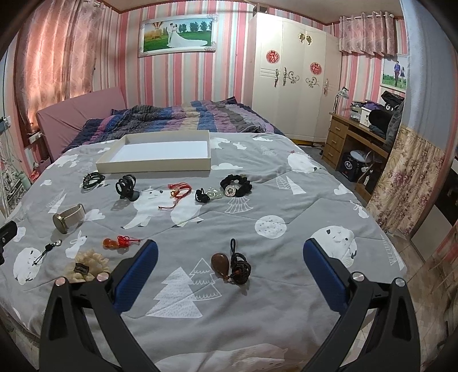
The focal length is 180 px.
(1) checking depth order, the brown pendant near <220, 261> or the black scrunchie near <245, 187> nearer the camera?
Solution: The brown pendant
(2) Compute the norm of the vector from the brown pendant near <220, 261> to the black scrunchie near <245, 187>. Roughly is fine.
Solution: About 18 cm
